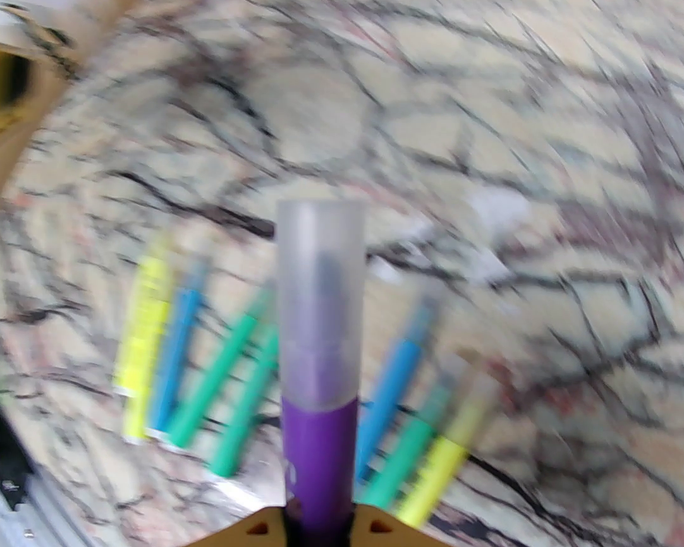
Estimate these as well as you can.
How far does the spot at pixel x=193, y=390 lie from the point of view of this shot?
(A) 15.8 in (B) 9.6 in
(B)
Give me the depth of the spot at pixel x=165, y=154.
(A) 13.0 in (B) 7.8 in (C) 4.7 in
(A)
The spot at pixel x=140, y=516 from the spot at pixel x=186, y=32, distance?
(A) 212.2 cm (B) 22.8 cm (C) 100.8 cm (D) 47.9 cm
(D)
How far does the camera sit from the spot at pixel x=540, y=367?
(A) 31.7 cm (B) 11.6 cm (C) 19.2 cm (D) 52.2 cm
(C)
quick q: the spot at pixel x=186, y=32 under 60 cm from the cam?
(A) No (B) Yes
(B)
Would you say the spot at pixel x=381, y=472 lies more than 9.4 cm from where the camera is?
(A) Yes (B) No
(A)
